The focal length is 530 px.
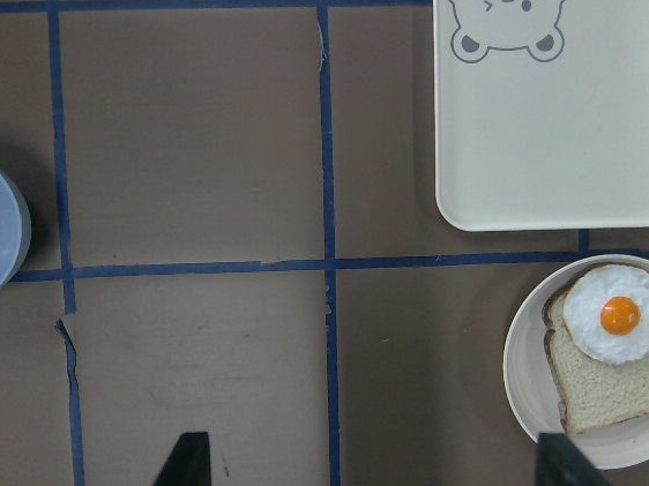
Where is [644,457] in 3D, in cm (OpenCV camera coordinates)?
(29.9, 20.0, 49.0)

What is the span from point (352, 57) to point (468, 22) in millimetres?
111

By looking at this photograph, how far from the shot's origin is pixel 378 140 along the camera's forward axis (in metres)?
0.495

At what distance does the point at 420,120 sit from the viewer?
49.5cm

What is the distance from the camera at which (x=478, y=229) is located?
0.492 metres

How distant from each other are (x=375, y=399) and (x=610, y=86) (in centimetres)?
36.8

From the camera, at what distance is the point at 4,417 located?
1.633ft

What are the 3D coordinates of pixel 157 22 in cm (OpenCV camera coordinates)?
(-15.1, -19.9, 48.6)

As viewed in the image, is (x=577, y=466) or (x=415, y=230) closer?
(x=577, y=466)

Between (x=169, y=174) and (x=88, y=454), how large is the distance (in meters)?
0.274

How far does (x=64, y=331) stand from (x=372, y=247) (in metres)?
0.296

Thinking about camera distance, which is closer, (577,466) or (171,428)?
(577,466)

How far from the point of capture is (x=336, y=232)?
1.634 feet

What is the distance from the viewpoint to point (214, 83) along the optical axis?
0.489 m

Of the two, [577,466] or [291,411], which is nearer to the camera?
[577,466]

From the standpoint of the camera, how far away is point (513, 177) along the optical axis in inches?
19.63

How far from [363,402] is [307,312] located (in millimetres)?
101

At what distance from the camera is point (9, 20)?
48.3 centimetres

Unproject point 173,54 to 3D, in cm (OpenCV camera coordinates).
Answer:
(-13.6, -17.1, 48.7)

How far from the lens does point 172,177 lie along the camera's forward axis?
19.37 inches

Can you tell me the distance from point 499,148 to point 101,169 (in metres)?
0.367
